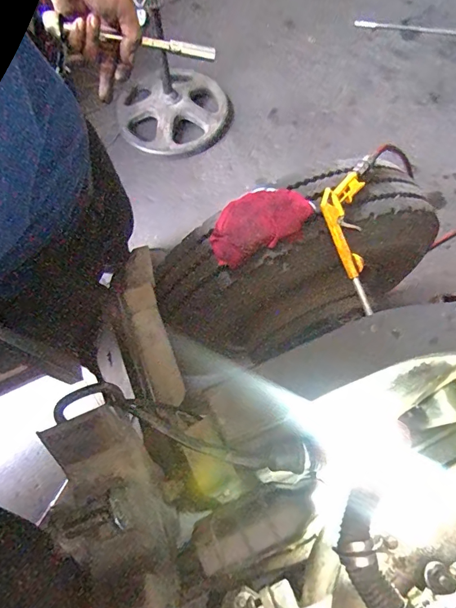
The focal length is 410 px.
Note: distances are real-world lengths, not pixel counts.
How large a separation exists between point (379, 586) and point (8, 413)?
124.6 centimetres

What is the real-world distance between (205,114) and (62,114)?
3.753ft

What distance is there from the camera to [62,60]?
0.544 metres

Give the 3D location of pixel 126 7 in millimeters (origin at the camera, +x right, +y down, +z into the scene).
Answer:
(-122, -358, 491)

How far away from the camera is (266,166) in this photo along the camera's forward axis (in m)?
1.570

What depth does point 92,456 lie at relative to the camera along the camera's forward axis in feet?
1.405

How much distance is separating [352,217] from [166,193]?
986mm

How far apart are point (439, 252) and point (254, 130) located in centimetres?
84.1

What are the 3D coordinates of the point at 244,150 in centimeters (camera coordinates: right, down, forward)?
(6.4, -60.2, 159.6)

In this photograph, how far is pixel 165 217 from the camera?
60.79 inches

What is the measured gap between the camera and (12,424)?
1.289 m

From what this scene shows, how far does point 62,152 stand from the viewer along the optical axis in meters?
0.602

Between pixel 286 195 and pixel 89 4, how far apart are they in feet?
1.255

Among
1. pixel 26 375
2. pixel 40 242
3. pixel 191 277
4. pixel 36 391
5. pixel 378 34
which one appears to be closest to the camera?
pixel 40 242

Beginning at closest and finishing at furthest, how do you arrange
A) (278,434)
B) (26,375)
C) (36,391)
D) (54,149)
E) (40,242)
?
(278,434) → (54,149) → (40,242) → (26,375) → (36,391)

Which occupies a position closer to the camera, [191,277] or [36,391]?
[191,277]

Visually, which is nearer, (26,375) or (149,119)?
(26,375)

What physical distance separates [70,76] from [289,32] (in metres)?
1.743

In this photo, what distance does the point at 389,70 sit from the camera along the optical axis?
165.8 cm

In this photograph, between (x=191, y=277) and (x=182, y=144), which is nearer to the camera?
(x=191, y=277)

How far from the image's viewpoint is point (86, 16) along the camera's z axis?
51.4 cm

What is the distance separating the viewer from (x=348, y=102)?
165.5 cm

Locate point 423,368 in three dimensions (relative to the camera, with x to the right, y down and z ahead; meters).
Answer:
(0.227, 0.075, 0.475)
